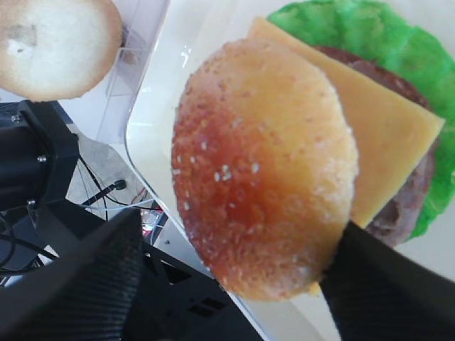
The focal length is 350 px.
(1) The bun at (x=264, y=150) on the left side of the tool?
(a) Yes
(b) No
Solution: (b)
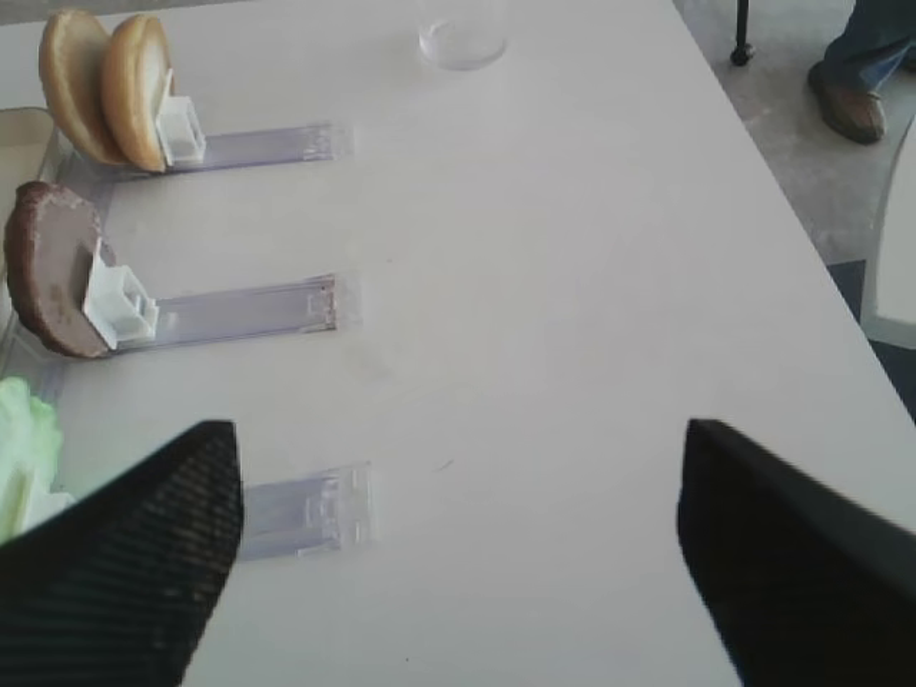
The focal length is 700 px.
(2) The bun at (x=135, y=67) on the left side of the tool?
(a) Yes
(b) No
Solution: (a)
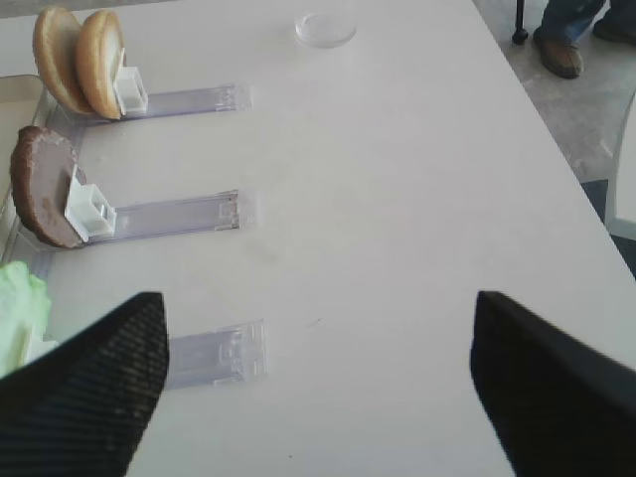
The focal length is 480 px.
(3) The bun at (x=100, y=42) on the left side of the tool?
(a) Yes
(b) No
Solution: (a)
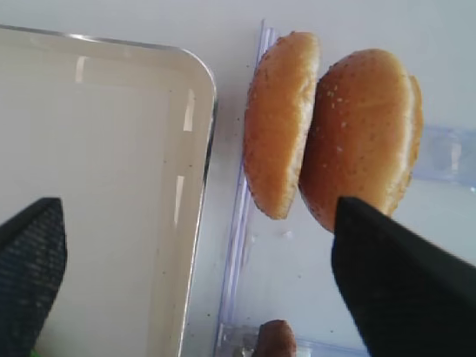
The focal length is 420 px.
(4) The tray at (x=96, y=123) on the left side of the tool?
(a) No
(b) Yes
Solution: (b)
